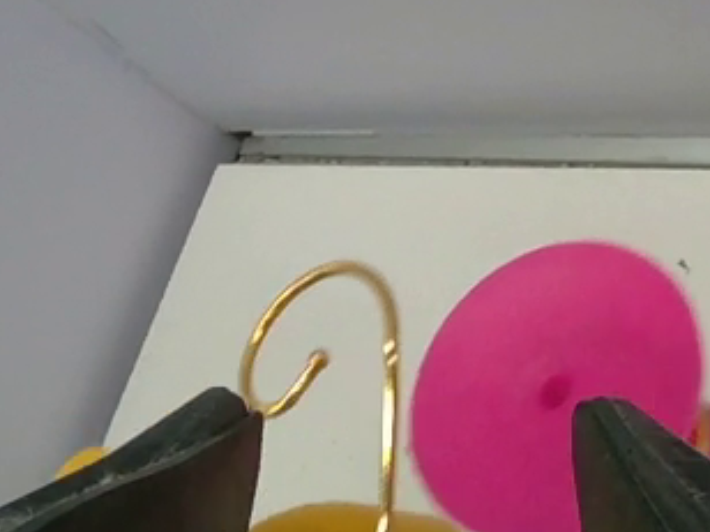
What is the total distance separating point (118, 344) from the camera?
36.27 inches

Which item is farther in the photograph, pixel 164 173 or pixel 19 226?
pixel 164 173

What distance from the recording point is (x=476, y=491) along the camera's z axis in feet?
0.675

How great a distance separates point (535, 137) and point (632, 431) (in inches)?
24.38

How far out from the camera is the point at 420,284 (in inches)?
28.04

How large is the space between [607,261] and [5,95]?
2.343 feet

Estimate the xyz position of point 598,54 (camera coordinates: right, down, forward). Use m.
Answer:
(0.162, -0.140, 0.593)

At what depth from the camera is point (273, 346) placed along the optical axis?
0.787m

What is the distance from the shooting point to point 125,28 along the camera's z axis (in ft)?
2.685

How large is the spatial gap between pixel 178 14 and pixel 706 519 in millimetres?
731

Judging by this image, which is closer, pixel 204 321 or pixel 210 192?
pixel 204 321

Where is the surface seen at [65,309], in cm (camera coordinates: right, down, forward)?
(-27.1, 4.2, 87.6)

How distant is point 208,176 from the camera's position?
3.209ft

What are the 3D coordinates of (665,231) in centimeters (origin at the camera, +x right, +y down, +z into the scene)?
(21.0, -2.3, 59.8)

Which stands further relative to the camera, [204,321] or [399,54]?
[204,321]

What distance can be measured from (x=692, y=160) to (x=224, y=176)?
1.610 feet

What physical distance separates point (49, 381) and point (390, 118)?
40.3 centimetres

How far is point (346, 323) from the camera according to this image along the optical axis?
0.744 metres

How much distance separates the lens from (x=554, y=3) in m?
0.557

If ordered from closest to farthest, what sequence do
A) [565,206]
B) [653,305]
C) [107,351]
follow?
1. [653,305]
2. [565,206]
3. [107,351]

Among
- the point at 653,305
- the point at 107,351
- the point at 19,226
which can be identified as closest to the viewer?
the point at 653,305

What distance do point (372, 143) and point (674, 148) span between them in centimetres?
29.5

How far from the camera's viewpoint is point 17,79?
0.819 metres
